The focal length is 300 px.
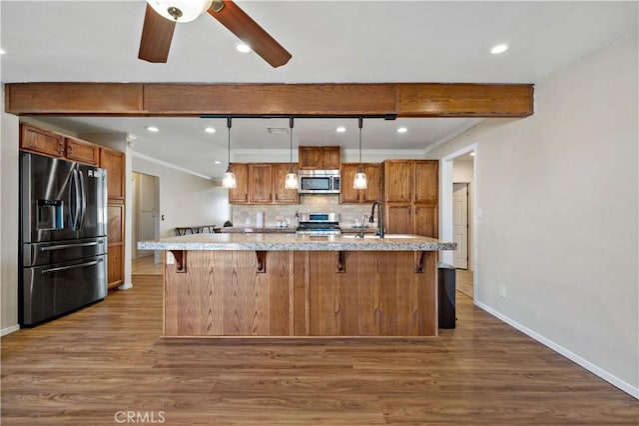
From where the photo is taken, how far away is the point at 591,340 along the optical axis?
2.33 m

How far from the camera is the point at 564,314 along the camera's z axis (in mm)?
2578

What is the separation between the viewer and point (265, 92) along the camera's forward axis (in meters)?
2.96

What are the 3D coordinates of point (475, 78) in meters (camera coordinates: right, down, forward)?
(1.47, -1.26, 2.83)

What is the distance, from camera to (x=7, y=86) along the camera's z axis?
2939mm

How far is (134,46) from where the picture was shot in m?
2.30

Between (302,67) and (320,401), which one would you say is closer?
(320,401)

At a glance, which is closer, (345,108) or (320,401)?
(320,401)

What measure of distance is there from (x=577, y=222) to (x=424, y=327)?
5.10 ft

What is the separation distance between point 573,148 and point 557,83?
641 millimetres

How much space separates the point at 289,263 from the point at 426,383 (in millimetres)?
1483

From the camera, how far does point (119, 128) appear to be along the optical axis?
449cm

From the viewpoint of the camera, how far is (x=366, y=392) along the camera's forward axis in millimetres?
2025

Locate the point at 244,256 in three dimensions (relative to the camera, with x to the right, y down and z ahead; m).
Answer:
(-0.72, 0.42, 2.89)

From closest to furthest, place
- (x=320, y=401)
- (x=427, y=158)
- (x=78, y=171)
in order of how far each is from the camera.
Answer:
1. (x=320, y=401)
2. (x=78, y=171)
3. (x=427, y=158)

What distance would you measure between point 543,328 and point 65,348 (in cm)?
434

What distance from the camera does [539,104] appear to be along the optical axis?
2.88 meters

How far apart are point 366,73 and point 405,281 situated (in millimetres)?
1974

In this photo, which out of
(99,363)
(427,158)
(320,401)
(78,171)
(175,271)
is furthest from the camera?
(427,158)

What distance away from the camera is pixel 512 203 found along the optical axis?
3.29m

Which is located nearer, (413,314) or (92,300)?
(413,314)

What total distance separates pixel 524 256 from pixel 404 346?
158 centimetres

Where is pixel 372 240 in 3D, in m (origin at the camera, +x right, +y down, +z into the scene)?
(0.50, 0.26, 2.81)
